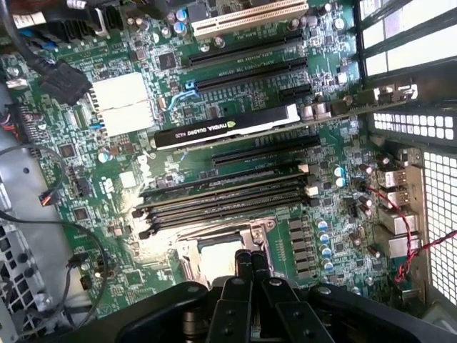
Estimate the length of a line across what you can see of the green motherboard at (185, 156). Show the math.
Real span ~ 26.6 cm
Edge pixels: (66, 164), (368, 145)
Apparent span = sqrt((368 - 66)**2 + (164 - 145)**2) = 303 px
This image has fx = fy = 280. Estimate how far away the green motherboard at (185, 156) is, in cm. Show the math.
Depth = focal length * real span / apparent span = 280 * 26.6 / 303 = 24.6 cm
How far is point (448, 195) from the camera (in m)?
0.18
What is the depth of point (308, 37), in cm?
22.0
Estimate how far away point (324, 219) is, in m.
0.25
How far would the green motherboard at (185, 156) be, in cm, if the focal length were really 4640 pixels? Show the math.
Depth = focal length * real span / apparent span = 4640 * 26.6 / 303 = 407.3 cm
